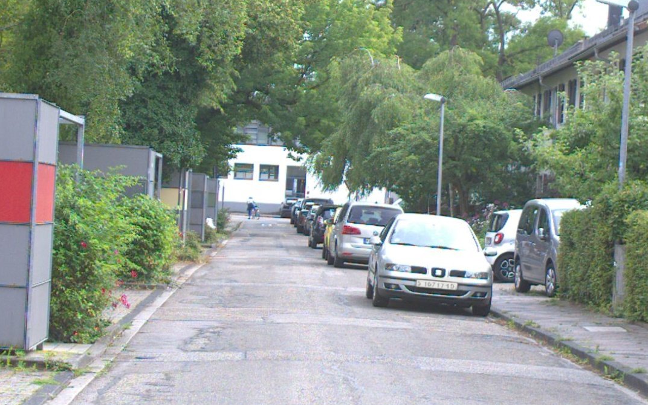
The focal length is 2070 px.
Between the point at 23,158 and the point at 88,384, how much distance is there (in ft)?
8.13

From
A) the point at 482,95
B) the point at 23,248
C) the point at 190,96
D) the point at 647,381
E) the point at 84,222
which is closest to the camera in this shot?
the point at 23,248

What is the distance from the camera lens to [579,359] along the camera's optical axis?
22.1 metres

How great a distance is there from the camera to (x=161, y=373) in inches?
703

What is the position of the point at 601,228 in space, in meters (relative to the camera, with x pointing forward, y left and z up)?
(32.23, -4.31, -0.41)

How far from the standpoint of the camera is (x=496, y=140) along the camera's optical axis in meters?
60.9

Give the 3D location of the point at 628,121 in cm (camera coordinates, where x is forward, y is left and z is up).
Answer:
(3184, -468, 124)

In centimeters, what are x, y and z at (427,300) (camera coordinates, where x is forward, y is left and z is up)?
(3200, -160, -151)

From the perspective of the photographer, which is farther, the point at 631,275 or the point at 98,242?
the point at 631,275

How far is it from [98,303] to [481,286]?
995 cm

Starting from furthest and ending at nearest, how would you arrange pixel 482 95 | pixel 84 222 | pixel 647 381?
pixel 482 95, pixel 84 222, pixel 647 381

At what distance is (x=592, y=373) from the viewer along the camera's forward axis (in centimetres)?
2012

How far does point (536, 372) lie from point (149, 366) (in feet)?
12.1

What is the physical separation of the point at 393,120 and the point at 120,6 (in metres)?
33.6

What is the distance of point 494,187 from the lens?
70083mm

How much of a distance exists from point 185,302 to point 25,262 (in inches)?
432

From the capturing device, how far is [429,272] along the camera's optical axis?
98.8ft

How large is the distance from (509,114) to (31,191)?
1723 inches

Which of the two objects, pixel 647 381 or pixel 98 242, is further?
pixel 98 242

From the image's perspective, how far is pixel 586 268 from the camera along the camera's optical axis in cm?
3397

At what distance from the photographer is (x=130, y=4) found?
114ft

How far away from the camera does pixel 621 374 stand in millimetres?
20502

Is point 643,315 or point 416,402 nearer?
point 416,402
